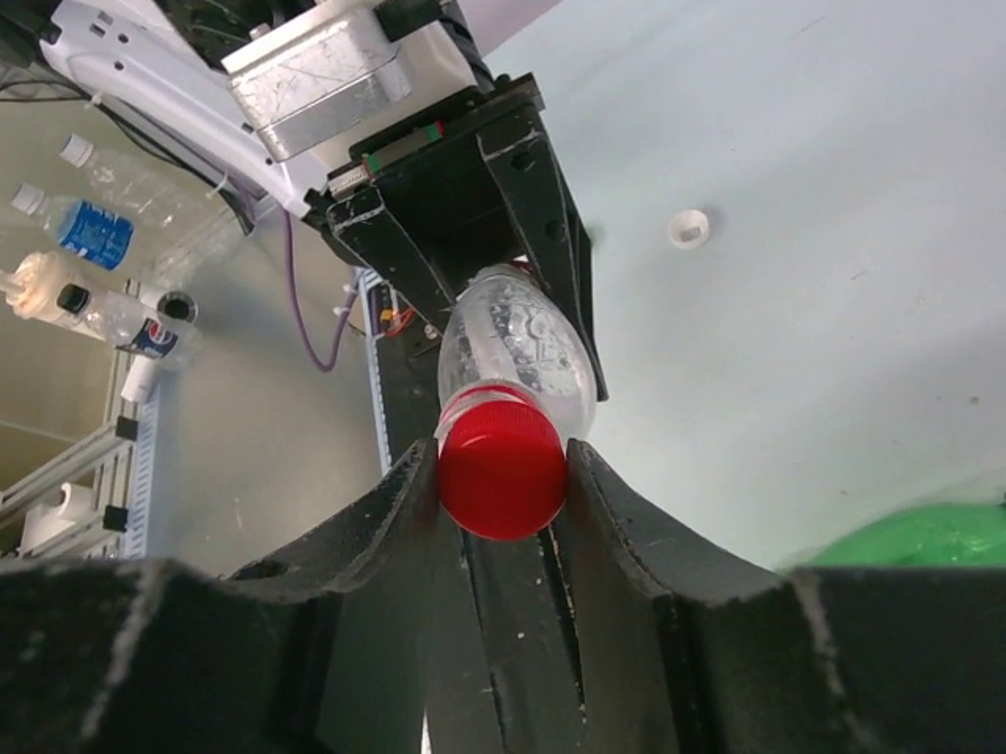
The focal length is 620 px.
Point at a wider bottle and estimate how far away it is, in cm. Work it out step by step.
Location: (117, 318)
Edge pixels: (117, 348), (139, 302)
Size in the image = √((139 - 117)² + (348 - 302)²) = 51 px
True size ≈ 5.7 cm
Distance = focal length · true size / size in the image = 620 · 5.7 / 51 = 69.3 cm
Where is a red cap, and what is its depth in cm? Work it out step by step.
Location: (500, 470)
Edge pixels: (502, 401), (502, 539)
Size in the image = 539 - 401 = 138 px
True size ≈ 3.2 cm
Distance = focal length · true size / size in the image = 620 · 3.2 / 138 = 14.4 cm
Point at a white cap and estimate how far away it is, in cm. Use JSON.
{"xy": [79, 150], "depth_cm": 69.5}
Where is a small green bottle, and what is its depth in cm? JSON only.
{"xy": [948, 533], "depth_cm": 29.4}
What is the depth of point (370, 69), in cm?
15.6
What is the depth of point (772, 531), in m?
0.371
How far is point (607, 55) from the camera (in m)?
0.612
